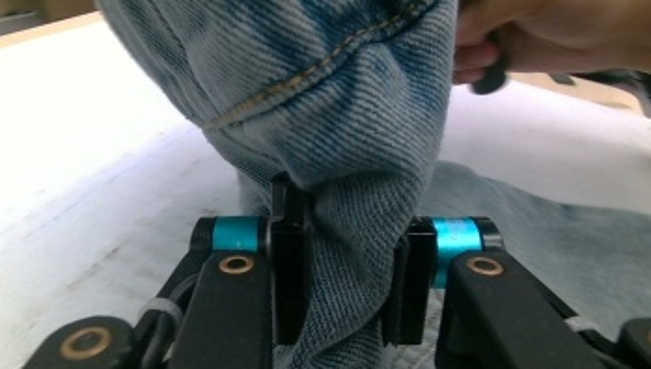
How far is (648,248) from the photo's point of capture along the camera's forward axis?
0.207 metres

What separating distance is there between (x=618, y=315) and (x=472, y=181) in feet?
0.300

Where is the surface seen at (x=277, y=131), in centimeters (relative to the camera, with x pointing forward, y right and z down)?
(7.9, -1.0, -1.0)

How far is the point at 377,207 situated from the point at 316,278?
21 mm

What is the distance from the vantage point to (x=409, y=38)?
0.256 ft

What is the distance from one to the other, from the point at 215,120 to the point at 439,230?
5.5cm

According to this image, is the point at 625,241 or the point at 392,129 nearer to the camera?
the point at 392,129

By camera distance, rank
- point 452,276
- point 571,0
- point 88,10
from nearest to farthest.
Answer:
point 452,276
point 571,0
point 88,10

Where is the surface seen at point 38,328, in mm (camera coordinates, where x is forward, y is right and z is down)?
(141, -107, 54)

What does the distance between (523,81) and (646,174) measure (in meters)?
0.156

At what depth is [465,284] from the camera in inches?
2.82

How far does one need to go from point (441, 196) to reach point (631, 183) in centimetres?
15.4

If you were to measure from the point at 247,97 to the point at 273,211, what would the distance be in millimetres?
24

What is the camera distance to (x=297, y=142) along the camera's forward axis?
79 mm

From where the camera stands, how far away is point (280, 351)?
0.092 meters

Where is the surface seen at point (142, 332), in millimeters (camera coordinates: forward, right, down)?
(61, -29, 23)

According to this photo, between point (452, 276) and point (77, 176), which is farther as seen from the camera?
point (77, 176)

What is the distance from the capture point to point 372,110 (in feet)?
0.250

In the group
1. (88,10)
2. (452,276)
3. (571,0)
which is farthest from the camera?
(88,10)

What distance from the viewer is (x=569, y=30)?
0.692 feet

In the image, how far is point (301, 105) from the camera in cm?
7.6

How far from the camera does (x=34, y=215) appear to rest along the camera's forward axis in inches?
7.27

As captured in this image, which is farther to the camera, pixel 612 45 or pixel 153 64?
pixel 612 45
